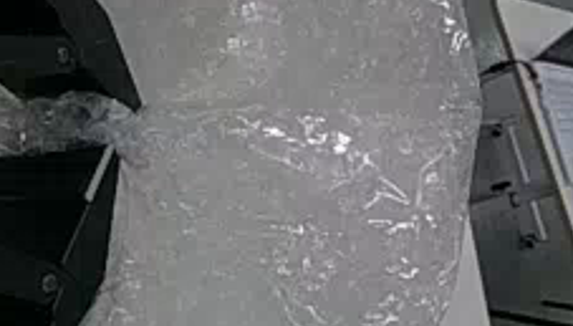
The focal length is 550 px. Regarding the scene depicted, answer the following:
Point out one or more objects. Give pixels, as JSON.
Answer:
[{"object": "wrap", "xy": [301, 41]}]

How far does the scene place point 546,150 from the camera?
3.009 ft

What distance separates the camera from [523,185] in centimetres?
206.7

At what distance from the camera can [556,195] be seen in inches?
35.96

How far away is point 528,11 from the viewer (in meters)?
1.038

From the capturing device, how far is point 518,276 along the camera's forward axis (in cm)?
197.4

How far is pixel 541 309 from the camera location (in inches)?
79.36
